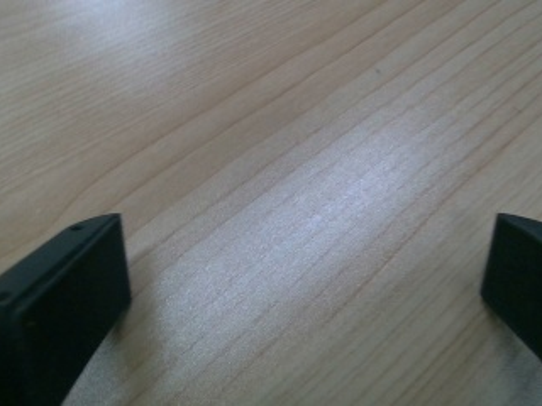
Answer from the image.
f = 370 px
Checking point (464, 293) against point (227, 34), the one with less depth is point (464, 293).
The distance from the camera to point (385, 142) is one hundred nineteen millimetres.
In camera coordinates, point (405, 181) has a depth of one hundred twelve millimetres.
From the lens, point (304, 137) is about one hundred twenty millimetres away.
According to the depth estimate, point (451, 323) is ninety-three millimetres from the camera.
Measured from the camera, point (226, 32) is one hundred forty-three millimetres away.
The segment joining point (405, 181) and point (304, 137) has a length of thirty-five millimetres.
